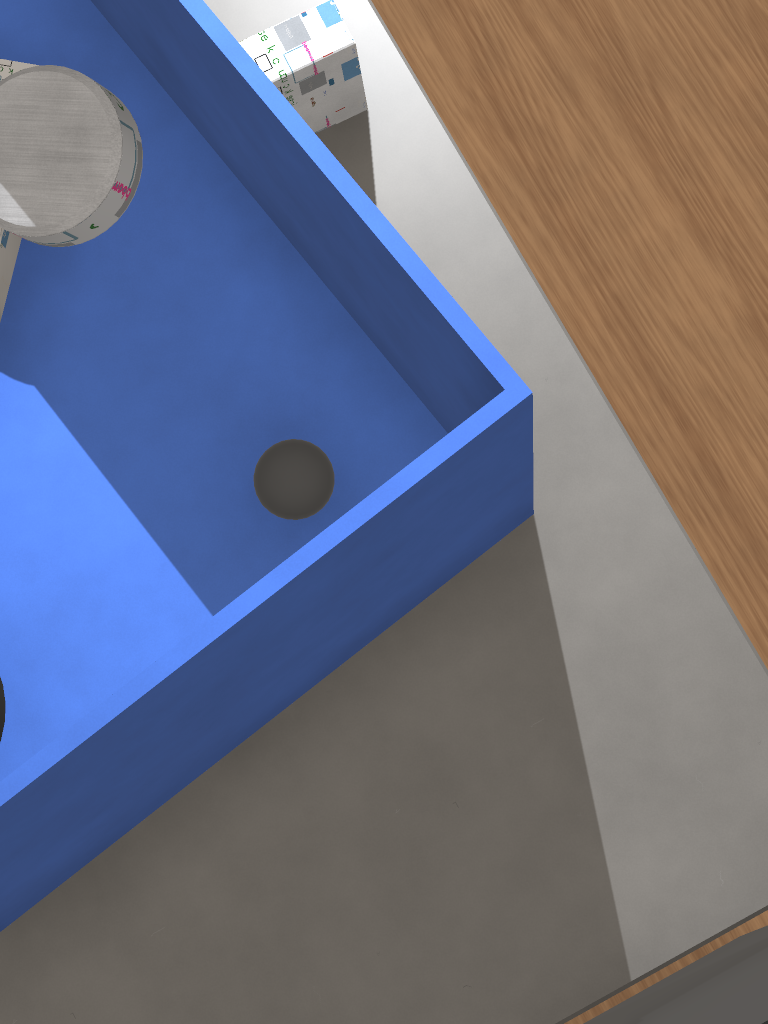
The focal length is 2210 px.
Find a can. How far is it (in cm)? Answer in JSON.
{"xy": [64, 156], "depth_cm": 107.2}
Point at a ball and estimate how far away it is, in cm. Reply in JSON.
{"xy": [294, 479], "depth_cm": 106.9}
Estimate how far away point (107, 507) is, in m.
1.113
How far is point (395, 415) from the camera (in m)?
1.113
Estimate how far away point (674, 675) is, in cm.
107.8
